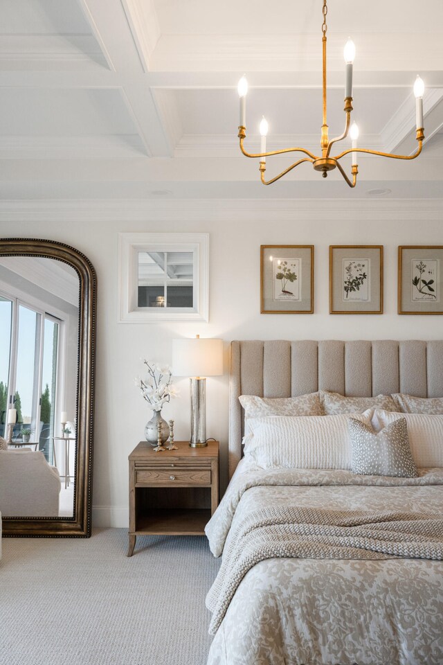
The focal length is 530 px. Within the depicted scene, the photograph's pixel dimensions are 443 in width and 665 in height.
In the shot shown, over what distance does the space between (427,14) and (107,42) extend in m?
1.39

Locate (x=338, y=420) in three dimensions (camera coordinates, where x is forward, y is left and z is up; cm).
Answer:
(333, -74, -56)

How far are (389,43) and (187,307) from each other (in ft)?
7.54

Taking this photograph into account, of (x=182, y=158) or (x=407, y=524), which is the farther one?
(x=182, y=158)

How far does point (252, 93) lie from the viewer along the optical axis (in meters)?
2.91

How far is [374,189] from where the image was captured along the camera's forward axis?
12.3 feet

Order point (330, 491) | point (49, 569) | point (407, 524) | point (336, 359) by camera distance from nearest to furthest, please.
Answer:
1. point (407, 524)
2. point (330, 491)
3. point (49, 569)
4. point (336, 359)

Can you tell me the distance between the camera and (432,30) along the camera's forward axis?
7.88 feet

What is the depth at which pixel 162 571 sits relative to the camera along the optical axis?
10.7 feet

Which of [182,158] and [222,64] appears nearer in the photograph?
[222,64]

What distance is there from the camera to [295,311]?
13.3 feet

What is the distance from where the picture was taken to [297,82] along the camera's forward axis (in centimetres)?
249

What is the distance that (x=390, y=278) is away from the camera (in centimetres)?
408

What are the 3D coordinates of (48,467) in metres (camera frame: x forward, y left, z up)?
(3.92, 1.28, -1.00)

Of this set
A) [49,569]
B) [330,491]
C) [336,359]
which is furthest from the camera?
[336,359]

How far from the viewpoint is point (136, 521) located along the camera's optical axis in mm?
3566

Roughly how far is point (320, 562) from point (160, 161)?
2.75m

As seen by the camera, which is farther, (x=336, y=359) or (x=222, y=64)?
(x=336, y=359)

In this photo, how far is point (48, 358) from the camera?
4016 mm

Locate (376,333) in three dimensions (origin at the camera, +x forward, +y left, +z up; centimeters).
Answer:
(406, -119, -1)

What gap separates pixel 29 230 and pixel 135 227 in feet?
2.72

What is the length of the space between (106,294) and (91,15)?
7.62ft

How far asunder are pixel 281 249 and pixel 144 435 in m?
1.78
